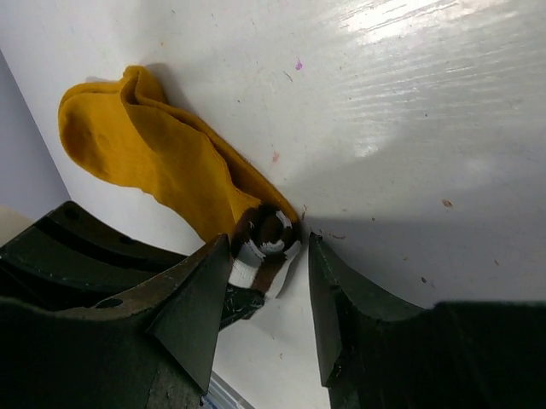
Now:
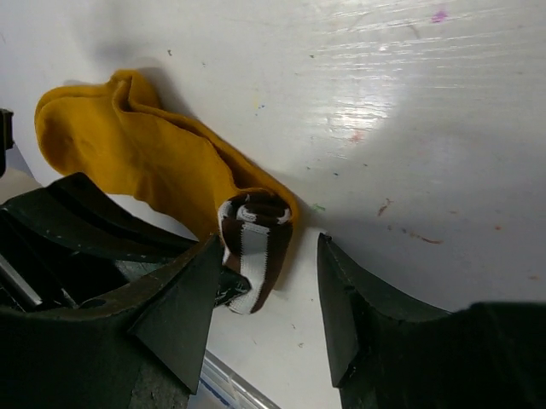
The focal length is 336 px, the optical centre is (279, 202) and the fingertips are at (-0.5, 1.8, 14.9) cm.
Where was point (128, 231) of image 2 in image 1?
[132, 258]
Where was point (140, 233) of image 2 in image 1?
[144, 258]
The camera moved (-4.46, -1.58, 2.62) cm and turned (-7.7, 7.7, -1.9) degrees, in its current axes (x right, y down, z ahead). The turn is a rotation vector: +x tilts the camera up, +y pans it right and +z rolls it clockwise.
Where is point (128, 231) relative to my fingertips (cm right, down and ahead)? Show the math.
Same point in image 1: (132, 258)
Lens distortion: small
With the camera's turn undone = (132, 258) rotated by (7.7, -7.7, 1.9) degrees = (76, 209)
Parallax in x = 76 − 128 = -52 px
Pixels from centre = 76 − 279 = -203 px
Depth = (focal length × move right − pixels from centre × move ahead) / parallax = (336 × (-4.46) − (-203) × 2.62) / (-52) = (-1498.56 − (-531.86)) / (-52) = -966.7 / (-52) = 18.6 cm
Right of the camera = (x − centre x) × depth / focal length = (128 − 279) × 18.6 / 336 = -8.4 cm
Down from the camera = (y − centre y) × depth / focal length = (231 − 202) × 18.6 / 336 = 1.6 cm
From the fingertips = (right, down, depth) − fingertips = (-8.4, 1.6, 18.6) − (-0.5, 1.8, 14.9) = (-7.9, -0.2, 3.7) cm
Between the fingers? no
